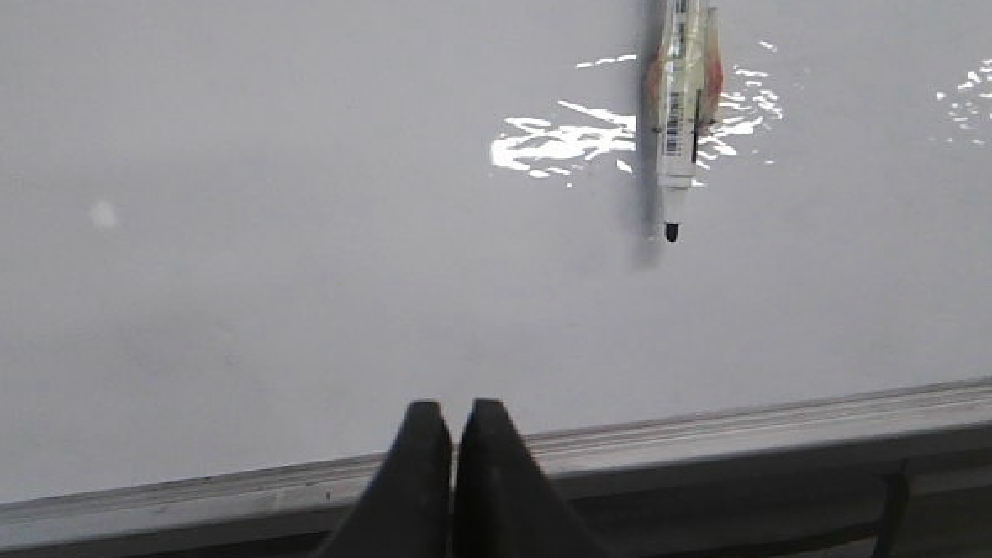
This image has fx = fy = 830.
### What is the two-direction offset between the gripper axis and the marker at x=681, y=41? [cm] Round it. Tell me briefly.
It's 9 cm to the right and 3 cm up.

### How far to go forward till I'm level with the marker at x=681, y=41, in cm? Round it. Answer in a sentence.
Measured along the approach axis, the fingertips are short of the marker at x=681, y=41 by 21 cm.

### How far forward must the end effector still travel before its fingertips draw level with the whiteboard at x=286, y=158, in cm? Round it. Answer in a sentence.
Along the tool axis, the whiteboard at x=286, y=158 sits beyond the tool tip by 22 cm.

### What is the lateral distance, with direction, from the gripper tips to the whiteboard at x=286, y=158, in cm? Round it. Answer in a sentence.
Seen from the wrist camera, the whiteboard at x=286, y=158 is offset from the fingertips by 6 cm to the left.

